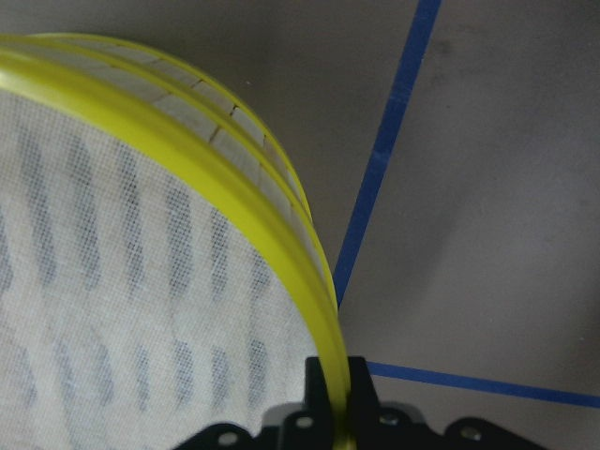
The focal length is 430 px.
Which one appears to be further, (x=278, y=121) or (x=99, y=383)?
(x=278, y=121)

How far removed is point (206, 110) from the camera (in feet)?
0.447

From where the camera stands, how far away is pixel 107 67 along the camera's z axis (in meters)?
0.119

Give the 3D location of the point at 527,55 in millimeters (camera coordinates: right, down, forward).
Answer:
(105, -79, 205)

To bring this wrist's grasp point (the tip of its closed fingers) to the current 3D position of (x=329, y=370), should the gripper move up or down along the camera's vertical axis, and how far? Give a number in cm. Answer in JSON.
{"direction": "up", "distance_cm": 1.9}

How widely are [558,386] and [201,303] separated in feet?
0.883

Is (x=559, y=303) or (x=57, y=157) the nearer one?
(x=57, y=157)

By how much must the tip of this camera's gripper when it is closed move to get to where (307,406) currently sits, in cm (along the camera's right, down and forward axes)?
(-1.0, -0.8, -3.8)

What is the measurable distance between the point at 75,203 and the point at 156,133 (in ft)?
0.177

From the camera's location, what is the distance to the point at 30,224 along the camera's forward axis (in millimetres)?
136

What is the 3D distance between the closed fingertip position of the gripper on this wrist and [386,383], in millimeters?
142

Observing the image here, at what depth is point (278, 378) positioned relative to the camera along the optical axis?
159 mm

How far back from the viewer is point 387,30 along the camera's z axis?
0.198 metres

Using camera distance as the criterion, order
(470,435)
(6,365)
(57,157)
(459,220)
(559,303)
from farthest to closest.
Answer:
1. (559,303)
2. (459,220)
3. (6,365)
4. (57,157)
5. (470,435)

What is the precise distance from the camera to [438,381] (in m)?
0.288

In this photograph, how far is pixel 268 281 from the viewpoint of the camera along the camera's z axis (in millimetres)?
143

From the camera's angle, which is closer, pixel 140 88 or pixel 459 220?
pixel 140 88

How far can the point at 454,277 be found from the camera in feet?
0.837

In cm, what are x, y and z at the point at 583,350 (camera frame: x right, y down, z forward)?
(18.2, 8.4, 28.3)

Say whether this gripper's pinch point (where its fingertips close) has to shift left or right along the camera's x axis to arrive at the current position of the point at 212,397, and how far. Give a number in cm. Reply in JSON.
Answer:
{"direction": "left", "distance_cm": 4.6}

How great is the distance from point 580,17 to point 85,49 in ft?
0.689

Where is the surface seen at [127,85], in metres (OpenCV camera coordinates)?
(-0.045, -0.034, 0.108)

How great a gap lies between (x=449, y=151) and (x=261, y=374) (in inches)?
5.68

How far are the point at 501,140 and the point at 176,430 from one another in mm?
202

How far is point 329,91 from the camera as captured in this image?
20.8 centimetres

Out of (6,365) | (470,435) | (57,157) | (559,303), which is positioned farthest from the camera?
(559,303)

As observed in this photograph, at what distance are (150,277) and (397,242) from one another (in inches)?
5.65
